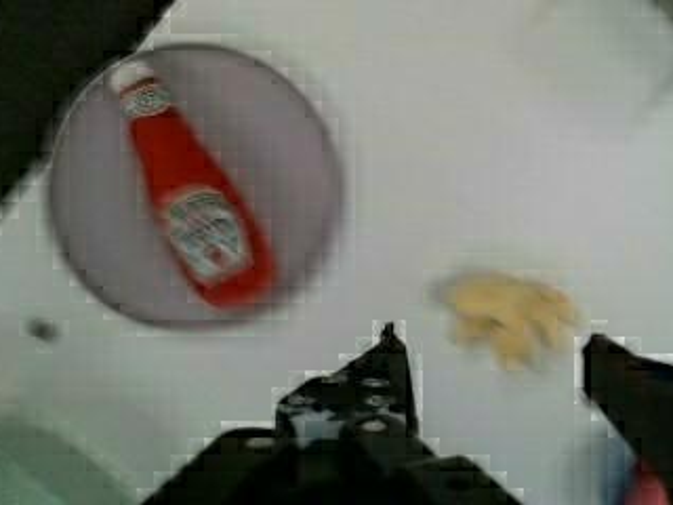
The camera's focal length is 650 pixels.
> At what distance from the camera does pixel <278, 322> appear? Tell me briefly.
The depth is 54.1 cm.
> Locate a white table with one point. (Use "n/a" if it's out of view.)
<507, 135>
> Less than 90 cm between the lens and pixel <547, 53>? Yes or no?
Yes.
